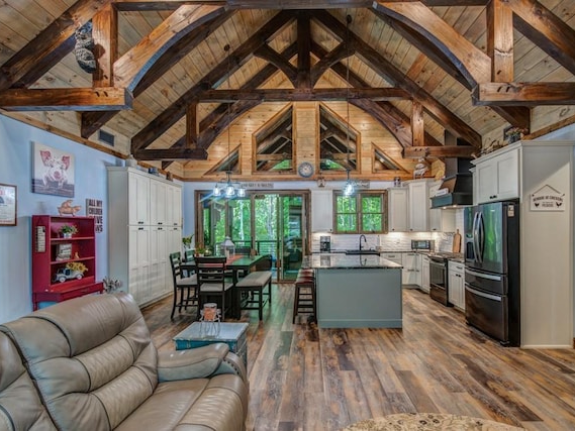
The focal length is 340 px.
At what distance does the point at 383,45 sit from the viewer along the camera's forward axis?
5.47 m

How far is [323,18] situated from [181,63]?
2431 millimetres

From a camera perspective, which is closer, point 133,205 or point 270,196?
point 133,205

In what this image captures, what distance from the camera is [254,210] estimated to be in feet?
27.8

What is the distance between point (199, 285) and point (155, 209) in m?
2.11

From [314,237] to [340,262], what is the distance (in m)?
3.09

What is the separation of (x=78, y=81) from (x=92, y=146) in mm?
1021

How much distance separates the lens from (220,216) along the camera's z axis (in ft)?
28.3

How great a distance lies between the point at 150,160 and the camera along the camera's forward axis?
6.53 m

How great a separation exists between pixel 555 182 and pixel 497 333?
1.91 meters

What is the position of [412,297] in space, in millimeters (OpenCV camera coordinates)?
(2541, 1658, 6809)

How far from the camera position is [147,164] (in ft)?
22.7

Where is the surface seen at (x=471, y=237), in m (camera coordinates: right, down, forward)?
(2.53, 0.31, 4.60)

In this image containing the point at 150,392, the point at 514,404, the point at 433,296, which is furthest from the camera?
the point at 433,296

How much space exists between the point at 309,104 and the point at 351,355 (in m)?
6.09

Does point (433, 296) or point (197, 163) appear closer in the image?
point (433, 296)

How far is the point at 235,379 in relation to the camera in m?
2.21

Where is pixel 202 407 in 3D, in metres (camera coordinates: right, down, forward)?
(-0.46, 1.04, 1.86)

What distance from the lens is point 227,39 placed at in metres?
5.43

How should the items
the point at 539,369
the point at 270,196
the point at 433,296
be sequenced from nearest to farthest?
the point at 539,369 < the point at 433,296 < the point at 270,196

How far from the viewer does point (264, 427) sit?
2464mm

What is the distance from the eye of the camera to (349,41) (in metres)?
5.65
